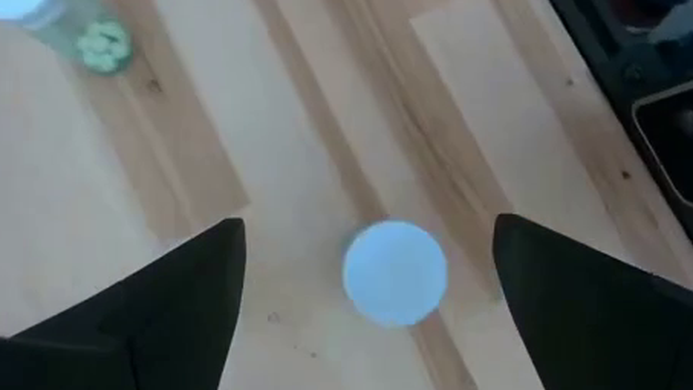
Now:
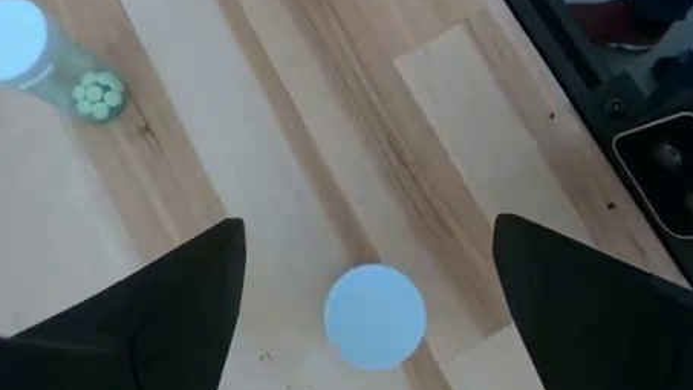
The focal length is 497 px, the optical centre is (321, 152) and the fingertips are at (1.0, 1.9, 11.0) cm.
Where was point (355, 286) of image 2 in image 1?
[375, 242]
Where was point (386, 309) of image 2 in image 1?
[410, 266]
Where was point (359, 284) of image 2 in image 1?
[379, 240]
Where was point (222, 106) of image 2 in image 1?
[233, 61]
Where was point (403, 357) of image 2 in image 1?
[415, 320]
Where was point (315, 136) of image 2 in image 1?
[328, 94]
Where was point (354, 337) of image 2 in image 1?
[377, 293]
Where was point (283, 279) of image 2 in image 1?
[293, 240]
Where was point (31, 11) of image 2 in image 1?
out of view
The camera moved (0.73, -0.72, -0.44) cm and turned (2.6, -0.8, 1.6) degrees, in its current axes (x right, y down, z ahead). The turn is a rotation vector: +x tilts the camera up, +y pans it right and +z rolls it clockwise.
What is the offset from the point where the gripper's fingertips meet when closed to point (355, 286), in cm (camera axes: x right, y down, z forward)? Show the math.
Match in image 1: (375, 242)
Lens distortion: small
Corrected for the turn = (375, 242) rotated by (-2.6, 0.8, -1.6) degrees = (385, 264)
Shift in x = 385 − 355 = 30 px
Pixels from centre = 385 − 321 = 64 px
Depth = (focal length × move right − pixels from centre × move ahead) / shift = (497 × 0.73 − 64 × (-0.44)) / 30 = (362.81 − (-28.16)) / 30 = 390.97 / 30 = 13.0 cm
Right of the camera = (x − centre x) × depth / focal length = (355 − 321) × 13.0 / 497 = 0.9 cm
Down from the camera = (y − centre y) × depth / focal length = (286 − 152) × 13.0 / 497 = 3.5 cm
From the fingertips = (right, down, depth) − fingertips = (0.9, 3.5, 13.0) − (1.0, 1.9, 11.0) = (-0.1, 1.6, 2.0) cm
Between the fingers? no
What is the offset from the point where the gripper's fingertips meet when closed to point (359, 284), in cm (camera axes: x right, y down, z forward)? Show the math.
Match in image 1: (379, 240)
Lens distortion: small
Corrected for the turn = (379, 240) rotated by (-2.6, 0.8, -1.6) degrees = (389, 262)
Shift in x = 389 − 359 = 30 px
Pixels from centre = 389 − 321 = 68 px
Depth = (focal length × move right − pixels from centre × move ahead) / shift = (497 × 0.73 − 68 × (-0.44)) / 30 = (362.81 − (-29.92)) / 30 = 392.73 / 30 = 13.1 cm
Right of the camera = (x − centre x) × depth / focal length = (359 − 321) × 13.1 / 497 = 1.0 cm
Down from the camera = (y − centre y) × depth / focal length = (284 − 152) × 13.1 / 497 = 3.5 cm
From the fingertips = (right, down, depth) − fingertips = (1.0, 3.5, 13.1) − (1.0, 1.9, 11.0) = (0.0, 1.6, 2.1) cm
Between the fingers? no
